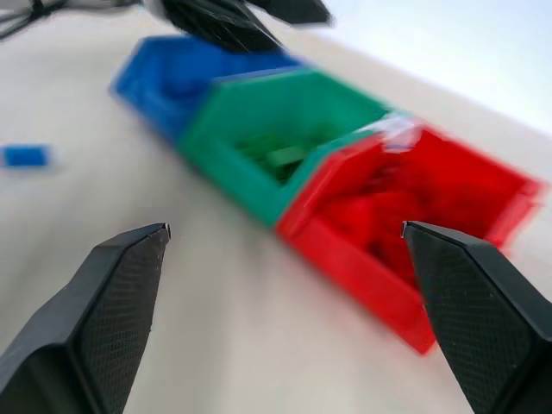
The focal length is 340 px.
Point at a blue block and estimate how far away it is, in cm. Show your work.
Pixel: (27, 155)
Edge pixels: (25, 145), (25, 166)
Span in pixels = 166 − 145 = 21 px
True span ≈ 1.7 cm
Depth = focal length × true span / span in pixels = 340 × 1.7 / 21 = 27.5 cm
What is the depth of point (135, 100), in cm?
33.0
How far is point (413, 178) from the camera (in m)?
0.297
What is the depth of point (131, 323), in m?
0.074
